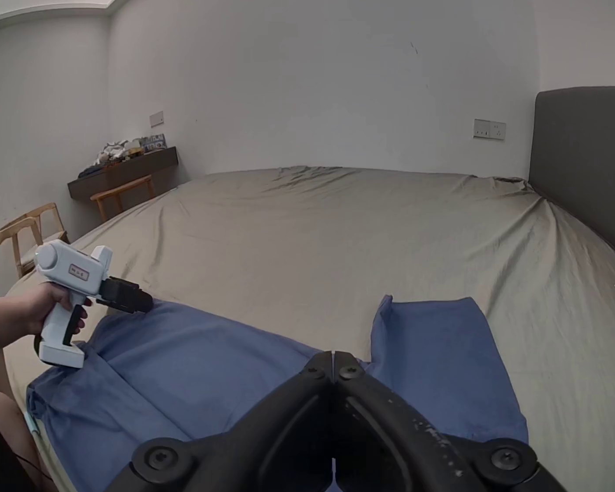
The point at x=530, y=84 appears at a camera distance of 27.9 in.
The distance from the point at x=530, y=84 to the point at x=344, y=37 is 38.9 in.
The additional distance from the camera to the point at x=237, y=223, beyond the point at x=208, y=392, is 18.4 in.
